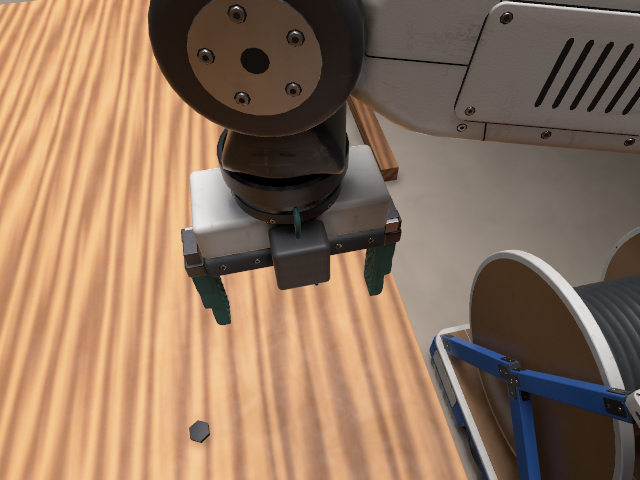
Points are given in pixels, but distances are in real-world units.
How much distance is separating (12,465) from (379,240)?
703 mm

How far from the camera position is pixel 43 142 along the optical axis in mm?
1118

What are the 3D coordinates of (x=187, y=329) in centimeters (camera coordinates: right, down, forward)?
(-22.9, 15.5, 81.1)

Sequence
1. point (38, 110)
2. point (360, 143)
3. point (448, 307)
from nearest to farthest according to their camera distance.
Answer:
1. point (38, 110)
2. point (448, 307)
3. point (360, 143)

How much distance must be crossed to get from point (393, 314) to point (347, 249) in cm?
55.1

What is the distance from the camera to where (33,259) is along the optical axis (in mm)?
909

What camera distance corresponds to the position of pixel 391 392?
737 millimetres

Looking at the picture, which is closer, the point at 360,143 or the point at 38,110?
the point at 38,110

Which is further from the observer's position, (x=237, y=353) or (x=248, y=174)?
(x=237, y=353)

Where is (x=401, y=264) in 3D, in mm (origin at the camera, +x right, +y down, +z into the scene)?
(317, 95, 1824)

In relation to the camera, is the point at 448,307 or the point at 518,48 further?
the point at 448,307

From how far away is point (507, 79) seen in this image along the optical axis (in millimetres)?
175

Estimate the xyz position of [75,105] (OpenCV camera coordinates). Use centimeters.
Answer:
(-62.8, -34.5, 120.4)

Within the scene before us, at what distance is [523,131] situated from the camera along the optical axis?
19.5cm

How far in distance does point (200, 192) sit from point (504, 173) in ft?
6.794

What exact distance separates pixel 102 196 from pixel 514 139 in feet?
3.209

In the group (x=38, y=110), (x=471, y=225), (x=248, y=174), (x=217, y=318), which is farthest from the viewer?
(x=471, y=225)

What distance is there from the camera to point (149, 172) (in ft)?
3.440

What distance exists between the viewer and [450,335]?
143.0 centimetres

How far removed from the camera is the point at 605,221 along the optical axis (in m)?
1.932

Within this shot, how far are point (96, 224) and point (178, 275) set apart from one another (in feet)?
0.755

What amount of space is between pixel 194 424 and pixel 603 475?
0.734 metres

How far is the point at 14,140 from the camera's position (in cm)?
112.5
